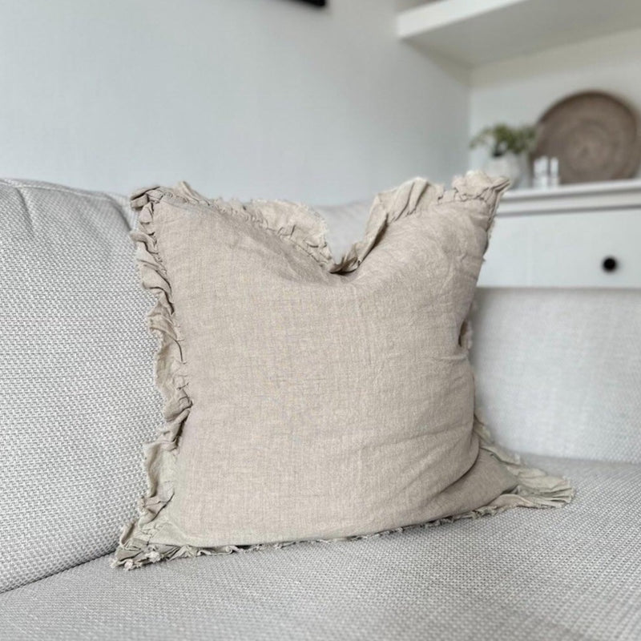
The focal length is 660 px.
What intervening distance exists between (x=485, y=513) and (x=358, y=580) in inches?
8.9

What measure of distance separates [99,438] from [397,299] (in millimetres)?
362

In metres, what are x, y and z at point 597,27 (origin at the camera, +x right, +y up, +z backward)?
(0.80, 0.85, -1.93)

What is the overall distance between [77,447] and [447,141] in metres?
1.73

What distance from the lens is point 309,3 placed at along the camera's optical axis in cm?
161

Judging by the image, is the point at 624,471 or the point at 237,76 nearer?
the point at 624,471

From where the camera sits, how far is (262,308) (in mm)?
683

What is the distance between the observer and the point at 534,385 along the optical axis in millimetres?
1039

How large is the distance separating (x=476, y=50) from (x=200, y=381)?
1.74 metres

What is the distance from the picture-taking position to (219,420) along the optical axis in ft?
2.26

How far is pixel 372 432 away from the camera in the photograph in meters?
0.67

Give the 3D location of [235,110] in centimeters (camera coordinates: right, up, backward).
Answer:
(-19, 46, -146)

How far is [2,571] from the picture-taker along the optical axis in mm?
661

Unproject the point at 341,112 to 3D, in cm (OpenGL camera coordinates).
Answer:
(6, 54, -173)

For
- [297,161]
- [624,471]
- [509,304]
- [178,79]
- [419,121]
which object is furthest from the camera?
[419,121]

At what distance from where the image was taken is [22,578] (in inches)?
26.5

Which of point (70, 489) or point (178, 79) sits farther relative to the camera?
point (178, 79)

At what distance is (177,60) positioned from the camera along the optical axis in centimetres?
134

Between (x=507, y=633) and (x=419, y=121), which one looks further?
(x=419, y=121)

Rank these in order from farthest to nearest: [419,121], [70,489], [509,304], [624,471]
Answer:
[419,121]
[509,304]
[624,471]
[70,489]

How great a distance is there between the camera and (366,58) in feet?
5.93

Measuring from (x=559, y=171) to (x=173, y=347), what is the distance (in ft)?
5.32

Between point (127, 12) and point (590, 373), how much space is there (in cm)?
104
